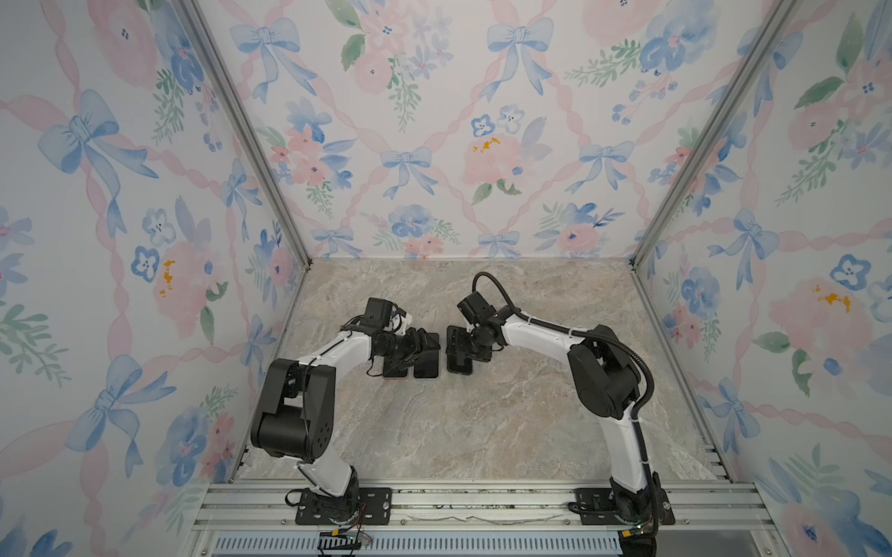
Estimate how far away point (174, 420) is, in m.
0.669
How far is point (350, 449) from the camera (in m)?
0.835
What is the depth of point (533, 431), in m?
0.866
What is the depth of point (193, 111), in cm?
74.4
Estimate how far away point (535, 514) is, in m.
0.758
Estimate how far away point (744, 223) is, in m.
0.817
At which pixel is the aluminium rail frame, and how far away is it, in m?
(377, 518), 0.747 m
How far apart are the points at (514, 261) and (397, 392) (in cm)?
62.2
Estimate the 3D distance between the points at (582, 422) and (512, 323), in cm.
38.3
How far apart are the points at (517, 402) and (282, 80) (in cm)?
97.8
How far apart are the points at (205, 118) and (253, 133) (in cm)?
14.3
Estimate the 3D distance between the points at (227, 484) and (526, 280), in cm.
100.2
